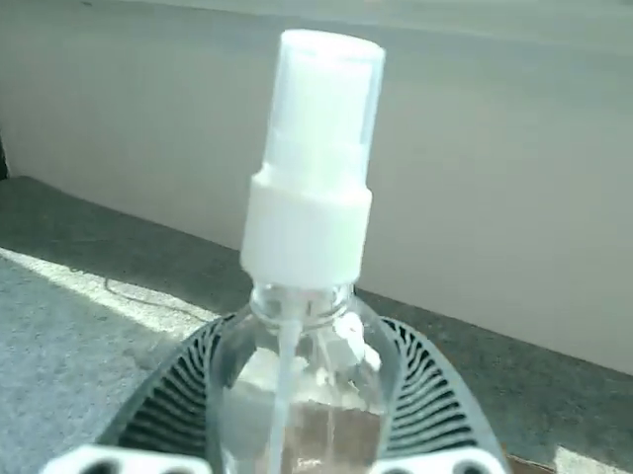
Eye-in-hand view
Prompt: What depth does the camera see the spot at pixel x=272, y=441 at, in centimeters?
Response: About 9.4 cm.

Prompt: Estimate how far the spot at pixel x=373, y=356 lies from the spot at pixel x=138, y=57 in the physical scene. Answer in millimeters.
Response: About 455 mm.

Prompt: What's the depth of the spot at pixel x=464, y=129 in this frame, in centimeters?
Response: About 34.4 cm.

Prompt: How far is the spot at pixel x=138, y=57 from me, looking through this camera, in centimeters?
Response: About 45.1 cm.

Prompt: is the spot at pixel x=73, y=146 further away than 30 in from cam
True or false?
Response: False.

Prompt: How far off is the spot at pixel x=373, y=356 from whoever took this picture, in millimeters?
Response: About 100 mm.

